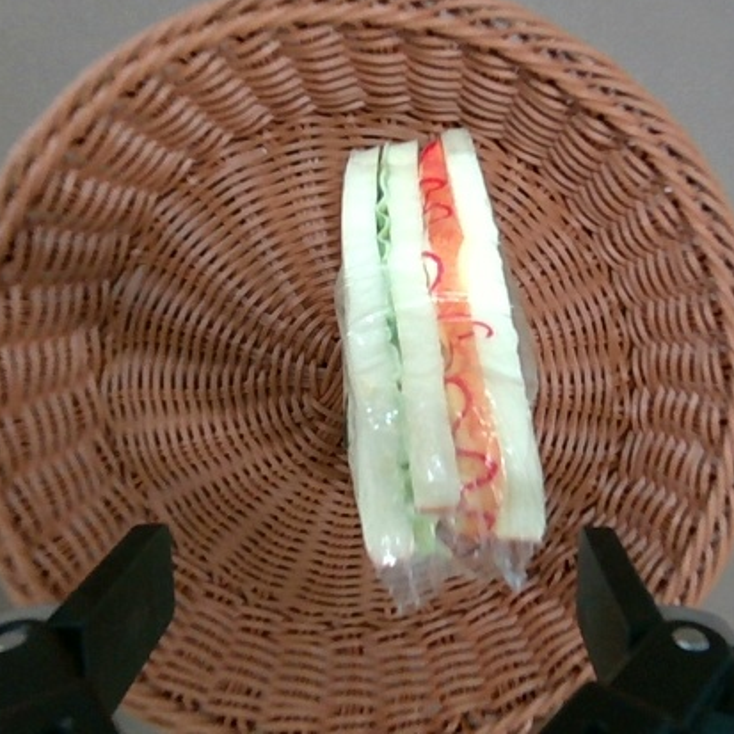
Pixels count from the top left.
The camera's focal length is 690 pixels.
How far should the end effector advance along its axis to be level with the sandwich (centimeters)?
Approximately 3.6cm.
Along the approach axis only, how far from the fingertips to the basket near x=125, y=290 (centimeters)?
Approximately 12.6cm.
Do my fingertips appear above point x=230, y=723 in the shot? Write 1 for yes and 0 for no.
1.
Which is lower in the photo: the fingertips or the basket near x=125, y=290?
The fingertips.
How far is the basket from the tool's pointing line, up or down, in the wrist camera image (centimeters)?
4.3cm up.
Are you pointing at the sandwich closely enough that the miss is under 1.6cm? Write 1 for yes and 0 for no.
0
